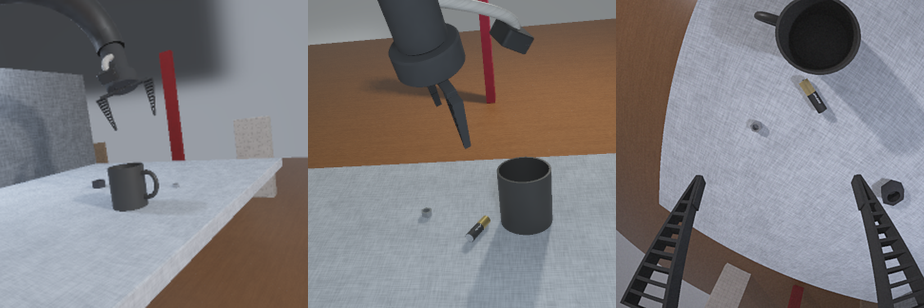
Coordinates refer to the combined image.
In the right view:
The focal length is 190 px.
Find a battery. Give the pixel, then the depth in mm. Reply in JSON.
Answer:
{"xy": [812, 95], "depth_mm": 245}

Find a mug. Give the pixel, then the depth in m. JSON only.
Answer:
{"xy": [816, 35], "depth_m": 0.213}

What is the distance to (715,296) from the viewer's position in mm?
1660

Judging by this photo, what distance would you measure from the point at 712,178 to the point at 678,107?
0.520ft

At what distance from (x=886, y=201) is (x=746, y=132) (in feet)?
0.871

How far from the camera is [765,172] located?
345mm

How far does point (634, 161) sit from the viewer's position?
1.612m

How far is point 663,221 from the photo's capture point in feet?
6.632

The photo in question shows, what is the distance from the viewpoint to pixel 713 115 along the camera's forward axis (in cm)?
31.8

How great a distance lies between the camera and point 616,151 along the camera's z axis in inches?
65.30

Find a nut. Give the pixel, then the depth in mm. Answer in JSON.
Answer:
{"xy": [754, 128], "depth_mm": 305}

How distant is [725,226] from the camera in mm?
465

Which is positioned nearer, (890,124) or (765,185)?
(890,124)

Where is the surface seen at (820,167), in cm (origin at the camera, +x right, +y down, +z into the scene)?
(8.2, 2.1, 31.0)

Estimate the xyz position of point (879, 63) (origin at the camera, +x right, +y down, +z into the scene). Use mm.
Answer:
(144, -120, 209)

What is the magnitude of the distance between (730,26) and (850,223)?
0.407 meters

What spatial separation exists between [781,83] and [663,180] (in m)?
0.386

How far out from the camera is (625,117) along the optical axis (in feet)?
4.473
